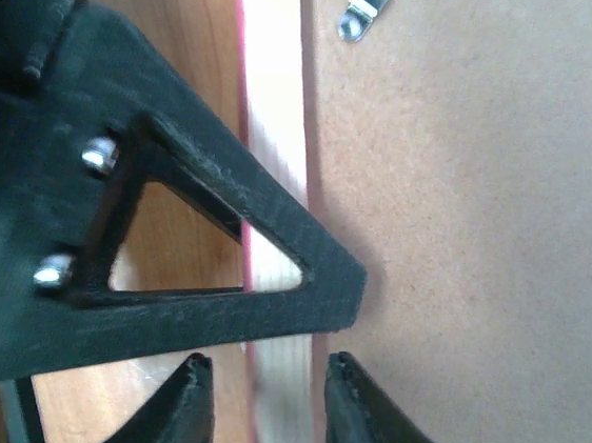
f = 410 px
How far forward must the end effector still travel before its fingertips draw even with the metal retaining clip at (x=367, y=6)?
A) 62 mm
B) 29 mm
C) 132 mm
D) 13 mm
C)
how much left or right till im lined up with the metal retaining clip at (x=367, y=6)
A) left by 42 mm
B) right by 42 mm
B)
